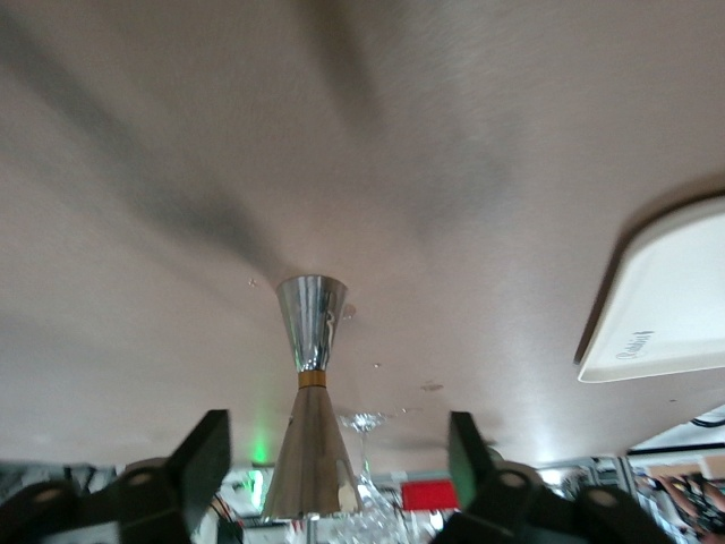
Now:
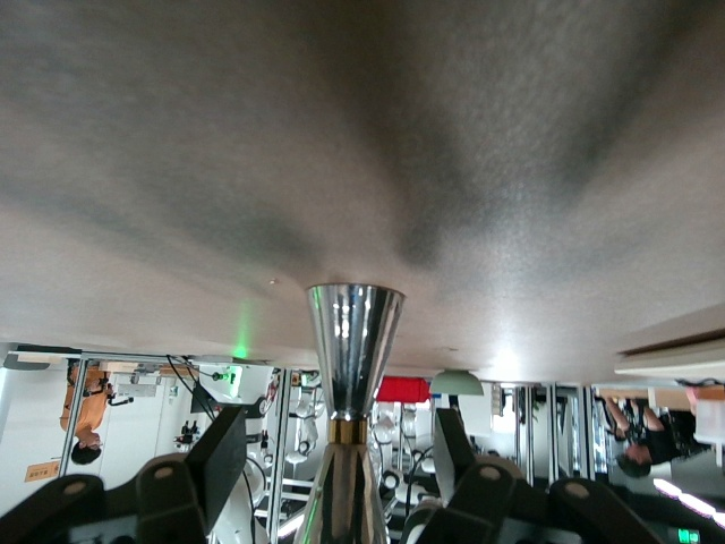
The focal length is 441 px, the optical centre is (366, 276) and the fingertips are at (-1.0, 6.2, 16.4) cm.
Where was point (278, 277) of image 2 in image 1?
[253, 277]
